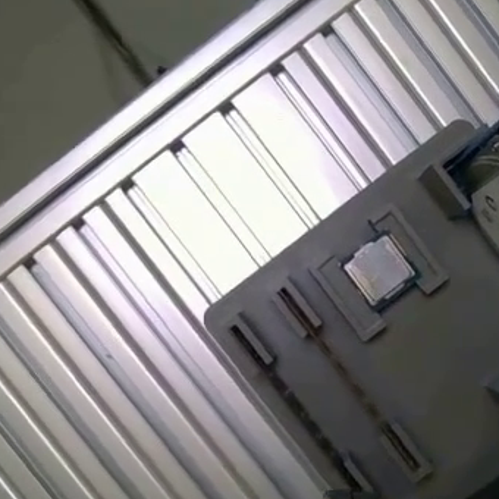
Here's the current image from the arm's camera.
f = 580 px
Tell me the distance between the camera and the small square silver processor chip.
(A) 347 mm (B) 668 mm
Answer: (A)
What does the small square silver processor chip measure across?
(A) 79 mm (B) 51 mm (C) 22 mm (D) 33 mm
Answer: (D)
